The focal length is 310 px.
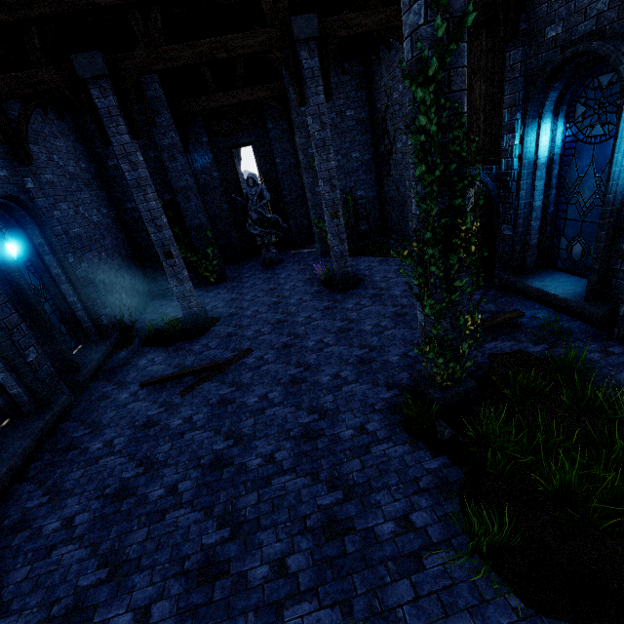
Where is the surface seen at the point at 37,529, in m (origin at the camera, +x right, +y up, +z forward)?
(-3.97, -3.15, 4.52)

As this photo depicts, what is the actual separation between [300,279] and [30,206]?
26.2 ft

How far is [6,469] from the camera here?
16.3ft

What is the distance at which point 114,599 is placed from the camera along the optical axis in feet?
11.5

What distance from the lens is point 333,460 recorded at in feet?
15.0

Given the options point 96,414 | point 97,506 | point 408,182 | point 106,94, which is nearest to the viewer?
point 97,506

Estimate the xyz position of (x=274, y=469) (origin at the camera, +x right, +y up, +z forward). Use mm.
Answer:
(-557, -2338, 4633)

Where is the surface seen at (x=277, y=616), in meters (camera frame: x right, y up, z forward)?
(-0.34, -3.02, 3.09)

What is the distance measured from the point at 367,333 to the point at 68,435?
670cm

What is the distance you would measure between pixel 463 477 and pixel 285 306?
280 inches

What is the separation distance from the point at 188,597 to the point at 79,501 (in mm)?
2669

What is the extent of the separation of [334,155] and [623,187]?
33.5 ft

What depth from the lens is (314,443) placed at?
4.92m

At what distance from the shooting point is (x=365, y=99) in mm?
12586

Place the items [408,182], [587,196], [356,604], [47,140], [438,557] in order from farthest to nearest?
[408,182] > [47,140] > [587,196] > [438,557] > [356,604]

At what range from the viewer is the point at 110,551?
402 centimetres

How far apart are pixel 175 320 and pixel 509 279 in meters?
9.47

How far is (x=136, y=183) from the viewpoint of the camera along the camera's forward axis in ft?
26.4

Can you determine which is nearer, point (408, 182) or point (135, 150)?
point (135, 150)

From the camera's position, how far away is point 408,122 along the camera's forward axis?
3.60 metres

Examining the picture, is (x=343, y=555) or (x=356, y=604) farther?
(x=343, y=555)

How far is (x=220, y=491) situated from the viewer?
448cm

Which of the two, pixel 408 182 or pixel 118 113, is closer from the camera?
pixel 118 113
